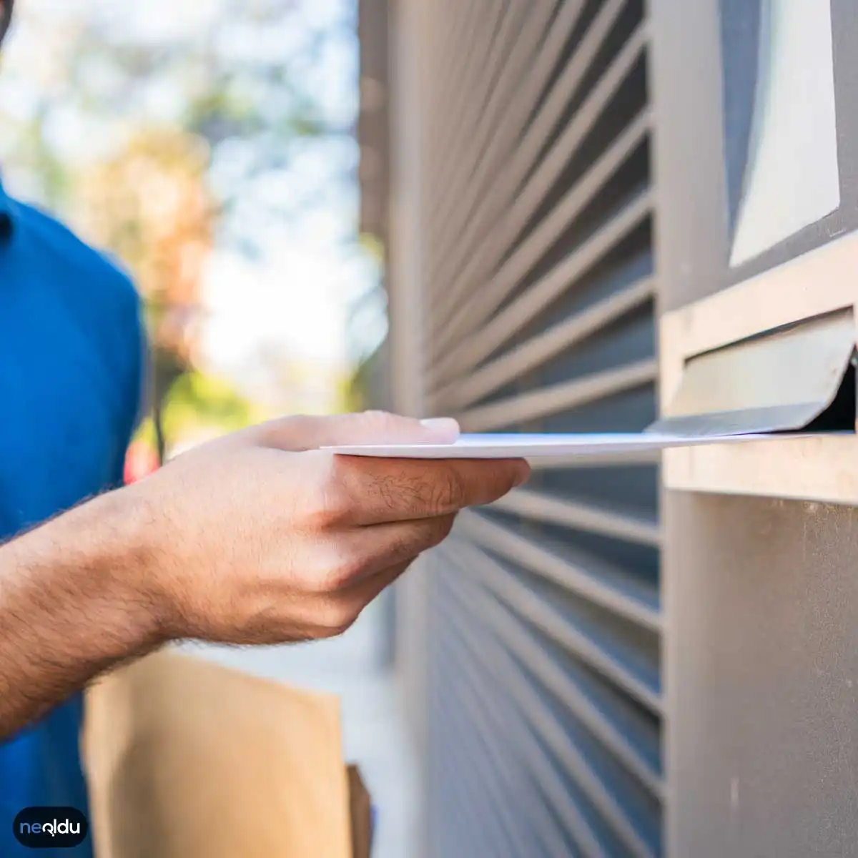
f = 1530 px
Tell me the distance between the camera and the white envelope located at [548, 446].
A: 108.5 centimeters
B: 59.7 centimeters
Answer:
B: 59.7 centimeters
